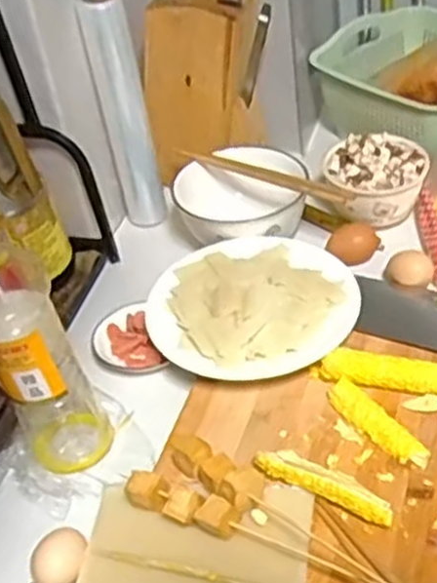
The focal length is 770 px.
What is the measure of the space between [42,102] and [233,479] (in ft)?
1.423

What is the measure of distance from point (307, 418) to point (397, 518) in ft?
0.449

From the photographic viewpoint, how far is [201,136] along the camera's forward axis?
97.7 cm

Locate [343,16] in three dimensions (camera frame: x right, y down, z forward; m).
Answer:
(0.183, -0.384, 1.164)

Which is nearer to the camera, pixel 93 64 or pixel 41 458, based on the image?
pixel 41 458

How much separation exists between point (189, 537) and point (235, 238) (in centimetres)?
35.8

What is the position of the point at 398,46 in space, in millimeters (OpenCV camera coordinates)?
(253, -334, 1115)

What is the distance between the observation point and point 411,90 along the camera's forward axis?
97.4cm

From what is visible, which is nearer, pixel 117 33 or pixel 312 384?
pixel 312 384

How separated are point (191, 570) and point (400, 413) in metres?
0.236

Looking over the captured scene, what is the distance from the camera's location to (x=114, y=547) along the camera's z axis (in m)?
0.602

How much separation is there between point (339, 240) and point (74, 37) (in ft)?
1.089

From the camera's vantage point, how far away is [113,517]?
2.060 feet

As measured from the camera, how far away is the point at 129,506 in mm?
631

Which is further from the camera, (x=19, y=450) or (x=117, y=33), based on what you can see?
(x=117, y=33)

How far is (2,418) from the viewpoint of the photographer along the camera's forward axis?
2.292 feet

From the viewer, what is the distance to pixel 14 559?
0.642m

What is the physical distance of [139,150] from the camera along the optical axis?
3.097 feet

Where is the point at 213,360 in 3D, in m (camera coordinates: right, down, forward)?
(-0.005, 0.065, 0.716)

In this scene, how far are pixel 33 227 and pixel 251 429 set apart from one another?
1.009 feet

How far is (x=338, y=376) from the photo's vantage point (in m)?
0.704
